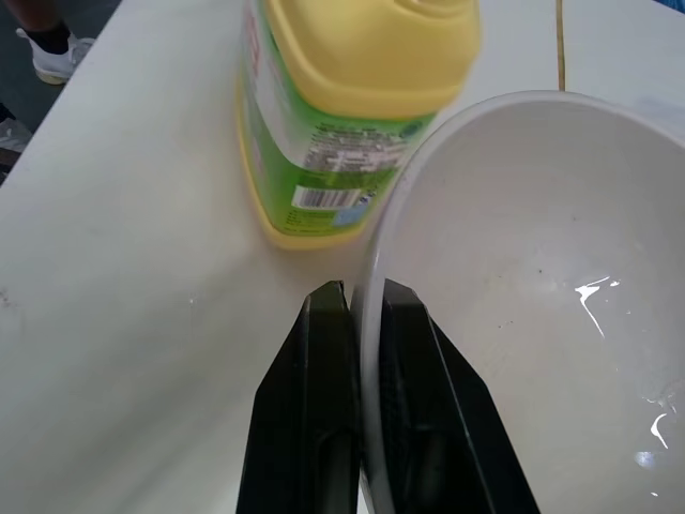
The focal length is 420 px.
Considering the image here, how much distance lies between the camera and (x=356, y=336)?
0.07 m

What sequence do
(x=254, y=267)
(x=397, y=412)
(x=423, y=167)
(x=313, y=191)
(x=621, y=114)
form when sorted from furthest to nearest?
(x=254, y=267), (x=313, y=191), (x=621, y=114), (x=423, y=167), (x=397, y=412)

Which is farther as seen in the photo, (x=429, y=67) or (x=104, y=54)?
(x=104, y=54)

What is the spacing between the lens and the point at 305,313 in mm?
73

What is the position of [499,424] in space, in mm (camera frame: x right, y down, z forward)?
(23, 24, 60)

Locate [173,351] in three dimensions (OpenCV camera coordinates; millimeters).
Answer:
(-81, 47, 208)

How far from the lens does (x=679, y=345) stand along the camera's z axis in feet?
0.45

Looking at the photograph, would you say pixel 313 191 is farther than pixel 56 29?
No

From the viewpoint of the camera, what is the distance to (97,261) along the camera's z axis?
0.718 ft

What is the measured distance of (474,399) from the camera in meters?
0.06

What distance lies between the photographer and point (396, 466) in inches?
2.45

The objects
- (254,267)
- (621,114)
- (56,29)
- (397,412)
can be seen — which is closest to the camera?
(397,412)

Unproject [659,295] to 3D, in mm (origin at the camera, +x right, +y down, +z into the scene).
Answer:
(107, 13, 138)

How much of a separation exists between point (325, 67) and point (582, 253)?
4.08 inches

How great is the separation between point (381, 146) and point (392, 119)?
0.02m

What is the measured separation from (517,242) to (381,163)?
59mm

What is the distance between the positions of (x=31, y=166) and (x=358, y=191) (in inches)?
7.22

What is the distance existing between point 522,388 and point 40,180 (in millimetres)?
254

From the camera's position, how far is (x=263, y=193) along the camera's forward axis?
0.20 m

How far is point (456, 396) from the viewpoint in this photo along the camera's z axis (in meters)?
0.06

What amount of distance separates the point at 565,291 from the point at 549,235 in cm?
2.1

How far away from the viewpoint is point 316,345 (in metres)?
0.07

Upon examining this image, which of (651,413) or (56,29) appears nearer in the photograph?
(651,413)
